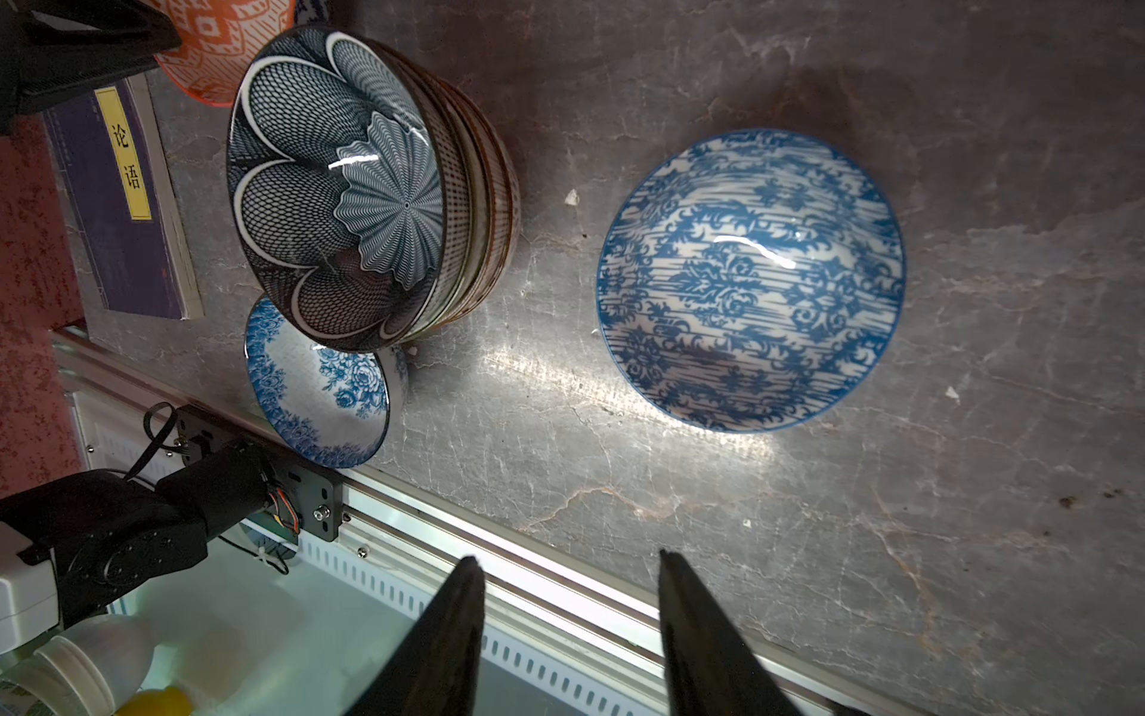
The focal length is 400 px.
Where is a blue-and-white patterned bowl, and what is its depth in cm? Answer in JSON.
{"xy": [753, 269], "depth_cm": 20.6}
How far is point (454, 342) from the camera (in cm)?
28.6
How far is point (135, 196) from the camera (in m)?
0.334
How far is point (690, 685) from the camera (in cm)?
7.6
